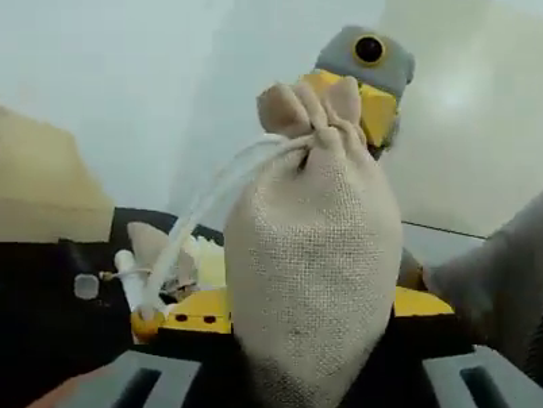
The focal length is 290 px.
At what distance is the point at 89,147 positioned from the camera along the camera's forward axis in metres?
0.53

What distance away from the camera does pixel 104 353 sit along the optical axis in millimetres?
166

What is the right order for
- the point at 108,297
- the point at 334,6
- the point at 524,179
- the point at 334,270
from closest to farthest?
the point at 334,270
the point at 108,297
the point at 524,179
the point at 334,6

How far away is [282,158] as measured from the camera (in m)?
0.08

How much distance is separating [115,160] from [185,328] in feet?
2.15

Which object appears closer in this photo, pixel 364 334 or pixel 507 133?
pixel 364 334

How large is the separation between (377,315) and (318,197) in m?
0.04

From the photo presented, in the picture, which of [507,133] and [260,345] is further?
[507,133]

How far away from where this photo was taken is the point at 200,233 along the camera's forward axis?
70.1 centimetres

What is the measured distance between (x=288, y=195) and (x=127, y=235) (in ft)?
1.58

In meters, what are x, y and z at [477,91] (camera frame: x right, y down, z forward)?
(0.563, -0.293, 0.588)

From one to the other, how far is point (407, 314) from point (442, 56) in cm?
81.3

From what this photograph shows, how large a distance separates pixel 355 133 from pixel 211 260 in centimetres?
37.8

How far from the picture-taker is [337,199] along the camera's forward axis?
0.07m

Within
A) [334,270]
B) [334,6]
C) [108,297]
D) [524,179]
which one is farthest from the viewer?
[334,6]

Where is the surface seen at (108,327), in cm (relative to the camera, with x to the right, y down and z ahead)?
(-14.0, 11.0, 20.0)

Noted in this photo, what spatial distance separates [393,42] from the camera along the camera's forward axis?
19.2 centimetres

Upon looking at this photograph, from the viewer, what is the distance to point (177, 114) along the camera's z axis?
2.532 ft

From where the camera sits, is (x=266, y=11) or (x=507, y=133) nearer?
(x=507, y=133)

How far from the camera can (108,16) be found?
0.44 m

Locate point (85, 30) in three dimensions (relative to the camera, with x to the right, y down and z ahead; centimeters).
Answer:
(-39.1, -32.2, 40.5)

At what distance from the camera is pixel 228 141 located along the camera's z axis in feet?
2.56

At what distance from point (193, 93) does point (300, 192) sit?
83.3 centimetres
